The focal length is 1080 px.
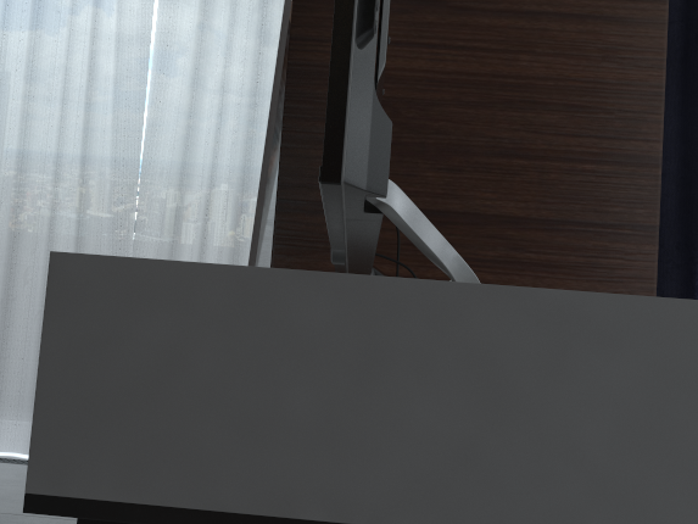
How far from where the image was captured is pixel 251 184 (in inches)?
156

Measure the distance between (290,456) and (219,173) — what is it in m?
3.24

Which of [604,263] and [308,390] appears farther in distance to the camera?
[604,263]

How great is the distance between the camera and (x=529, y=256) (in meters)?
2.26

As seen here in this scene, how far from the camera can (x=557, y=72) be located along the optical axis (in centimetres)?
230

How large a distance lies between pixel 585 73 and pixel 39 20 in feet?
8.02

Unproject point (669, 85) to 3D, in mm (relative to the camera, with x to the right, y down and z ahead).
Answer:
(1156, -639, 3978)

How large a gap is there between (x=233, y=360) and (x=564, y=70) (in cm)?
164

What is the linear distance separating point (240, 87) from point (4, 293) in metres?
1.17

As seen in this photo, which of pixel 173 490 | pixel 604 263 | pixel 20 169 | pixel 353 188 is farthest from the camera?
pixel 20 169

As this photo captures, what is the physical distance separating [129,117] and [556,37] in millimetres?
2128

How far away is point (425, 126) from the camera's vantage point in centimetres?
229

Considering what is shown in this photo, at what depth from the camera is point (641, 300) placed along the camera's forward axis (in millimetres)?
825

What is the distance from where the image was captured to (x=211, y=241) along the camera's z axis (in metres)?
3.97

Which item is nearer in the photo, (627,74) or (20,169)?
(627,74)

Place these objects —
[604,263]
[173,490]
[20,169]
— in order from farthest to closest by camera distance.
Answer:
[20,169]
[604,263]
[173,490]

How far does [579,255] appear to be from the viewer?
226 cm

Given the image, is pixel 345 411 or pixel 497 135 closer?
pixel 345 411

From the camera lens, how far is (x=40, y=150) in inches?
158

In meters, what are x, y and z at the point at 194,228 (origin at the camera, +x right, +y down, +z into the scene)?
(-0.58, -0.13, 4.00)

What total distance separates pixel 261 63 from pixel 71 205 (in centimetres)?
89

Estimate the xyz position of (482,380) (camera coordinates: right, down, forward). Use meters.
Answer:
(0.10, 0.09, 0.82)

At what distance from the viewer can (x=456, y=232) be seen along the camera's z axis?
2.26m
